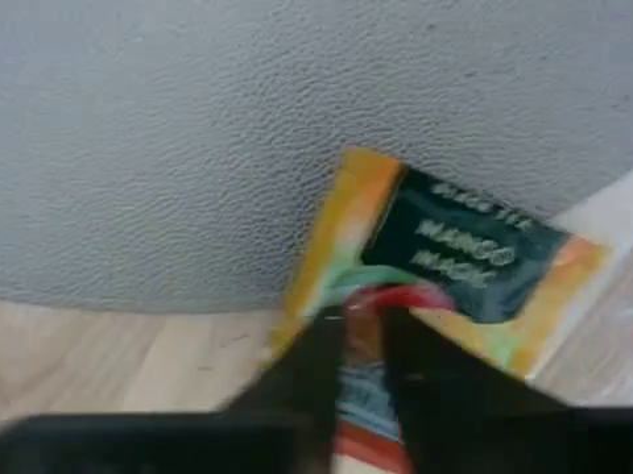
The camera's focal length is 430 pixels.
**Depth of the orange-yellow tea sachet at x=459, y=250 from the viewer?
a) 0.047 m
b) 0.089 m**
b

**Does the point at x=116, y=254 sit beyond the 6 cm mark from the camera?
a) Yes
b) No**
a

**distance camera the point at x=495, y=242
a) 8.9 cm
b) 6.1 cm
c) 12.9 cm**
a

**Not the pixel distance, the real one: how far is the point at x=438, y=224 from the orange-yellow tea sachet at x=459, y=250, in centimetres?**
0.7 cm

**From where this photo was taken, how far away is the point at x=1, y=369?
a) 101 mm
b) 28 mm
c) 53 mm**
a

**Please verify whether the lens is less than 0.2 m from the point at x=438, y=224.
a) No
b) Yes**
b

